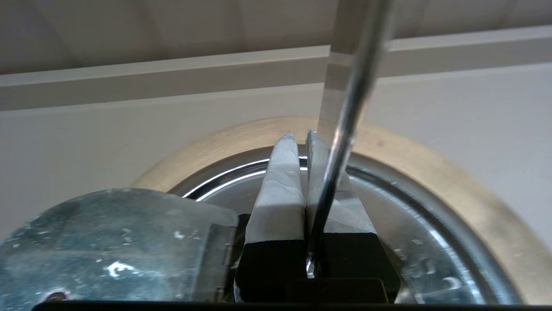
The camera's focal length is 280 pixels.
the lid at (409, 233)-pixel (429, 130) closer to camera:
The lid at (409, 233)
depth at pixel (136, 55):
10.3in
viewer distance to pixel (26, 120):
10.6in
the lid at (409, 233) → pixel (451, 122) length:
4.4in
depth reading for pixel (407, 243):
6.8in
